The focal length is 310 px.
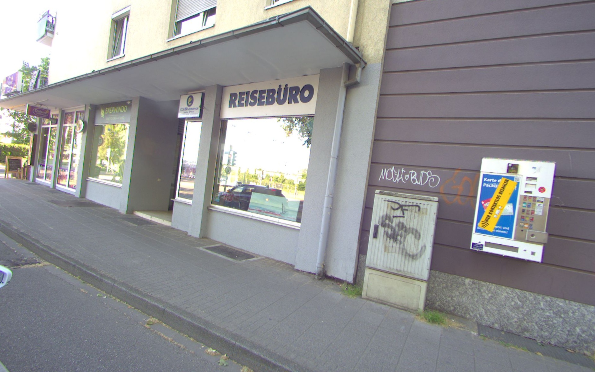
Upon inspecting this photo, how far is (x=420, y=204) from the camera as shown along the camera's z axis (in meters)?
3.71

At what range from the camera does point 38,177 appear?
564 inches

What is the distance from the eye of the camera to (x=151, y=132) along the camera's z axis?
28.8ft

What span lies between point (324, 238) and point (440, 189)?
1694 millimetres

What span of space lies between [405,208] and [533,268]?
151cm

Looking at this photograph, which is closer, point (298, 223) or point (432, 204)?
point (432, 204)

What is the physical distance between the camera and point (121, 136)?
10.6m

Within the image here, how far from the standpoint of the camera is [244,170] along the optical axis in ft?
29.3

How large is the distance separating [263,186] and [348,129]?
6328mm

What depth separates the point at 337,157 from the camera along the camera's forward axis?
449 cm

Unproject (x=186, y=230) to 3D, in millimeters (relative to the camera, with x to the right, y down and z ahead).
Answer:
(-2582, 793, 7014)

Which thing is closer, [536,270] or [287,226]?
[536,270]

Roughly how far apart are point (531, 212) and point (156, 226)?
7.34 metres

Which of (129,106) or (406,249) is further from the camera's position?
(129,106)

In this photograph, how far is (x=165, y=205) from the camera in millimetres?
9365

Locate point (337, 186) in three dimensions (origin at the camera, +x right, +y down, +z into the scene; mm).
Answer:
(574, -110, 4565)

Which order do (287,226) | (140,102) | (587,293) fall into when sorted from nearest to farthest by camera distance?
(587,293), (287,226), (140,102)

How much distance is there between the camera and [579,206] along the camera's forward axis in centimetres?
328

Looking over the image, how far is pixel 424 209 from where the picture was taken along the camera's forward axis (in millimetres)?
3689

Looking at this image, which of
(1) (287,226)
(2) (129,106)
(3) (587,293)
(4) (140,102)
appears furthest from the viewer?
(2) (129,106)

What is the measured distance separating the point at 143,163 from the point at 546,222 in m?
8.98

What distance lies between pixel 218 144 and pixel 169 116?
3576mm

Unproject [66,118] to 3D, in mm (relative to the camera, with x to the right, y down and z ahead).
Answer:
(-9440, -2963, 12402)
